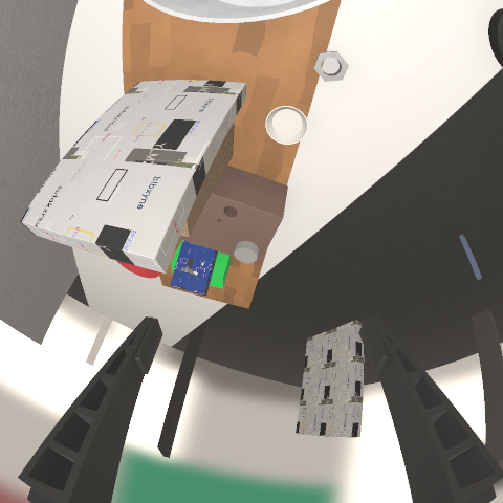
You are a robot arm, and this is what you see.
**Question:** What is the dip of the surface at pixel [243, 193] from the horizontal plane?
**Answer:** 90°.

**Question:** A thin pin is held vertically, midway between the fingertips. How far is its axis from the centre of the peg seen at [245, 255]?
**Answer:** 18 centimeters.

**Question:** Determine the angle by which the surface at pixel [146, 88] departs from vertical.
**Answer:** 12°.

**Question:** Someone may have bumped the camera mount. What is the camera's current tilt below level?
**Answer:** 39°.

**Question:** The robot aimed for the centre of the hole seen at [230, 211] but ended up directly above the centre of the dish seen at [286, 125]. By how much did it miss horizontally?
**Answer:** 11 centimeters.

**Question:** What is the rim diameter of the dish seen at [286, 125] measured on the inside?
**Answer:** 5 centimeters.

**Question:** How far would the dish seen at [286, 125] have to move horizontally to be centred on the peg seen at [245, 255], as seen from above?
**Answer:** 17 centimeters.

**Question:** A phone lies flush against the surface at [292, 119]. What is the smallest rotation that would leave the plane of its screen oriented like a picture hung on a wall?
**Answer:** 90°.

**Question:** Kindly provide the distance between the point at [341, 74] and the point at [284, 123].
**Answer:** 9 centimeters.

